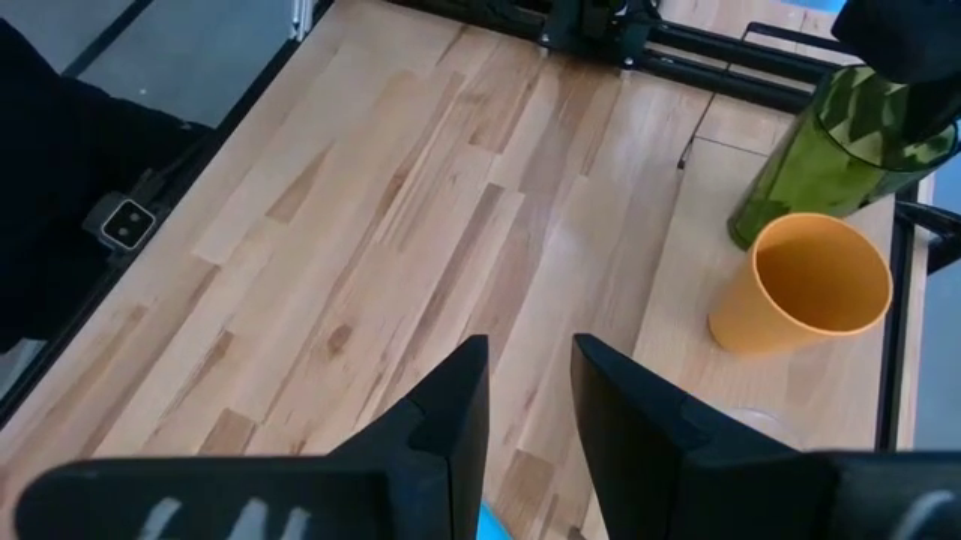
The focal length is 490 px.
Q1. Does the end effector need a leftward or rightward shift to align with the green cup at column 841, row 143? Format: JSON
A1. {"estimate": "right"}

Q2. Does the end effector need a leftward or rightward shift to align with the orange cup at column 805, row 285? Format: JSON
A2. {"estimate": "right"}

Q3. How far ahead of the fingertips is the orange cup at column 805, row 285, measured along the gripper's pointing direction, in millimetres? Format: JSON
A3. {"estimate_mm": 253}

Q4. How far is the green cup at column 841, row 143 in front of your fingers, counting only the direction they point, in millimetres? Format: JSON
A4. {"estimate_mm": 261}

